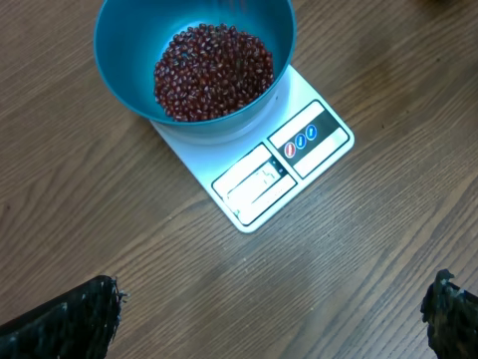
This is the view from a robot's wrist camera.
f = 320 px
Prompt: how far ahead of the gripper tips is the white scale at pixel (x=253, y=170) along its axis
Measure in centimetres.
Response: Estimated 22.5 centimetres.

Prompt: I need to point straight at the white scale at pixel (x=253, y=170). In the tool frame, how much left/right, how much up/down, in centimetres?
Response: It's 2.3 centimetres left and 6.1 centimetres down.

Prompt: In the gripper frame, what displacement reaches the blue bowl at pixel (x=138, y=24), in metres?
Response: You'd move 0.131 metres left, 0.071 metres up and 0.269 metres forward.

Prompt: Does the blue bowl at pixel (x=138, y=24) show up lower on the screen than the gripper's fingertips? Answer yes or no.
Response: No.

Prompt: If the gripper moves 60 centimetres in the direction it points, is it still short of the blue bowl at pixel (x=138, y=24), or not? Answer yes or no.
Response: No

